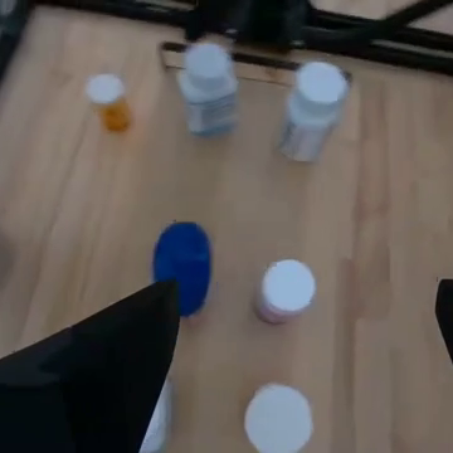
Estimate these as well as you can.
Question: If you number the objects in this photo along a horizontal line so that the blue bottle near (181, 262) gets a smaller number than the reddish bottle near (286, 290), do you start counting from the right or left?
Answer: left

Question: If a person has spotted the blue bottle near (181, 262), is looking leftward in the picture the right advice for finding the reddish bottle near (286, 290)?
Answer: no

